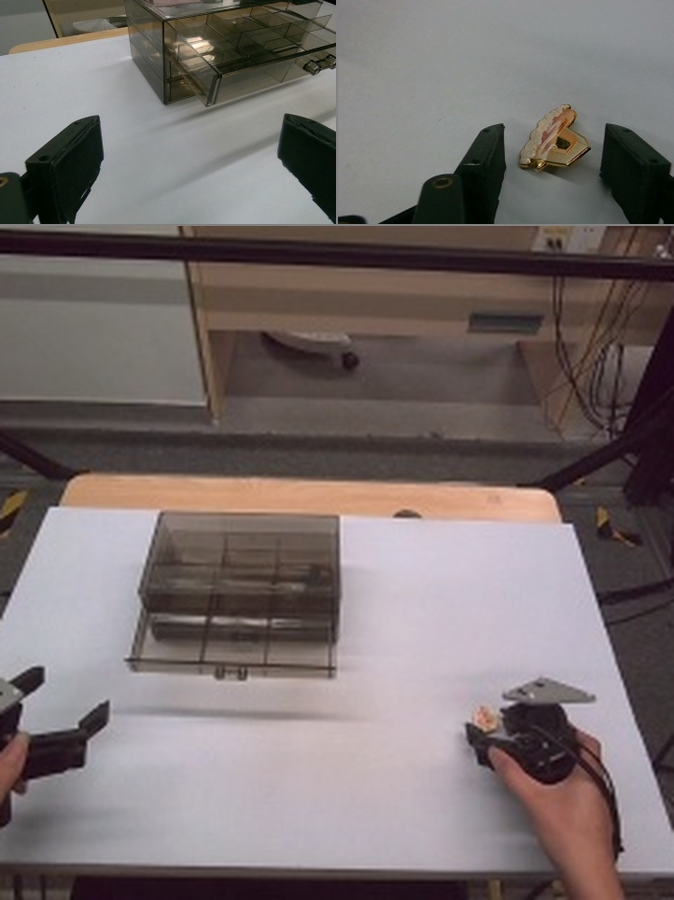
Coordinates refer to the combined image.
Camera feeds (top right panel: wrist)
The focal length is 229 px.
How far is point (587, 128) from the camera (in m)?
0.12
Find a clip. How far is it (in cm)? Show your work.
Location: (555, 139)
Edges: (519, 158), (573, 131)
Size in pixels = √((573 - 519)² + (158 - 131)²) = 60 px
True size ≈ 2.8 cm
Distance = focal length · true size / size in pixels = 229 · 2.8 / 60 = 10.7 cm
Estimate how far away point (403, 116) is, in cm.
12.5
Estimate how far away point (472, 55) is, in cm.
14.1
